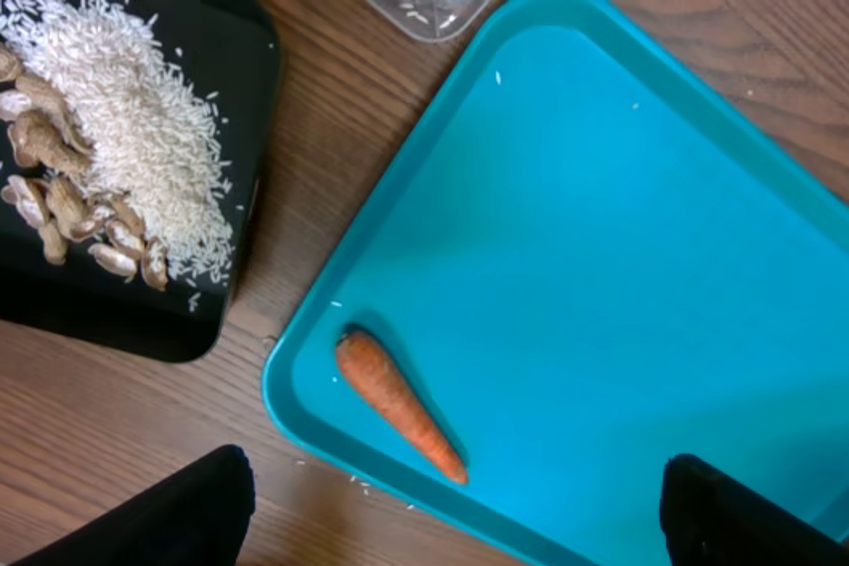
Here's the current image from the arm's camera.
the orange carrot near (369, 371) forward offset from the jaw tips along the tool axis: 173mm
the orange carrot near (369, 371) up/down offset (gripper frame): 98mm down
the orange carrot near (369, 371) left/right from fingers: 50mm to the left
